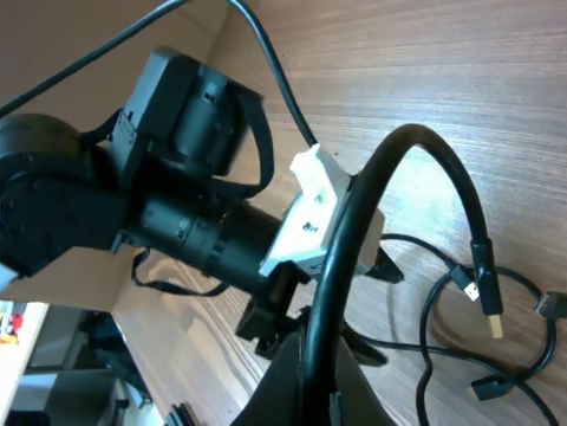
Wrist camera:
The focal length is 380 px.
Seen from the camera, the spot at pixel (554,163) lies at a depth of 29 cm.
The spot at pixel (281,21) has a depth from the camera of 67 cm.
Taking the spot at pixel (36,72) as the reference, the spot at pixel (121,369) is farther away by 140 cm.
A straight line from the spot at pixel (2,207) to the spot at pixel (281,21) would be 60 cm long.
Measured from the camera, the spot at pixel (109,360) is 210 cm away.
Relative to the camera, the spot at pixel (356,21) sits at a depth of 52 cm.
